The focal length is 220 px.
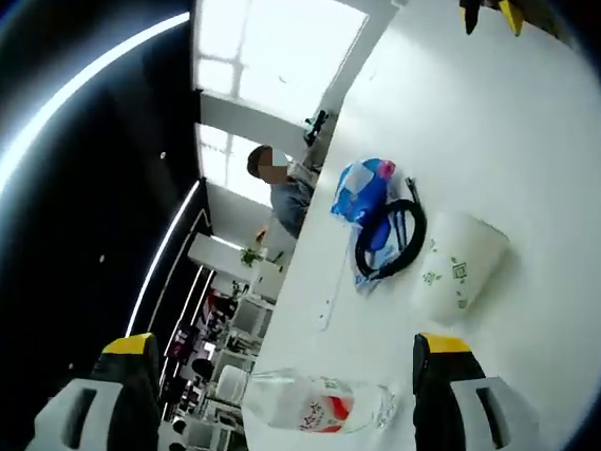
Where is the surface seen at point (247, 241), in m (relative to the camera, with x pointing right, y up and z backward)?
(-1.506, -0.450, -6.258)

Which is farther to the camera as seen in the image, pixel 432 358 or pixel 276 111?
pixel 276 111

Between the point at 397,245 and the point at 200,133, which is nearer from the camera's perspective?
the point at 397,245

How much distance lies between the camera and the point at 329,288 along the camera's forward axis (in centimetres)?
50.4

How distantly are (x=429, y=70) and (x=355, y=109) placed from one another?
0.779m

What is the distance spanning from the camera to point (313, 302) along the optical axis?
1.852 ft

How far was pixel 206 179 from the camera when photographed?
5349mm

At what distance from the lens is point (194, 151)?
14.450ft

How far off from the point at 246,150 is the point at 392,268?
4271 mm

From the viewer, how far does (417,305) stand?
16.2cm

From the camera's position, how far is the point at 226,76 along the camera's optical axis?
262.1cm

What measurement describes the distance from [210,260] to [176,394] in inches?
137.73

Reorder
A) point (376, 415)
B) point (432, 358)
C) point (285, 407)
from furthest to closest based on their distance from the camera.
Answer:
1. point (376, 415)
2. point (285, 407)
3. point (432, 358)

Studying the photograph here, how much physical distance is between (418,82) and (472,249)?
0.506 meters

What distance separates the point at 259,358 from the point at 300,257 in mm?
502

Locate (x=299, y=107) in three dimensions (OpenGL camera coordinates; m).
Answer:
(-0.002, 1.665, -2.837)

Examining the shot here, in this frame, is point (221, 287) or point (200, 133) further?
point (221, 287)

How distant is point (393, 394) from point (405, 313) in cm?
10.2

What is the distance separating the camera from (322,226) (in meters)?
0.813

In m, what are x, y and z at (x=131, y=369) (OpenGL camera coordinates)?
(-0.067, -0.057, -0.056)

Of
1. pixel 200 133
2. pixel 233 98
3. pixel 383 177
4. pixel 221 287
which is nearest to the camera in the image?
pixel 383 177

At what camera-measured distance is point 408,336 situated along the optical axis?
21.3cm

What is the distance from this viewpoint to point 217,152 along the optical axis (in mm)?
4353
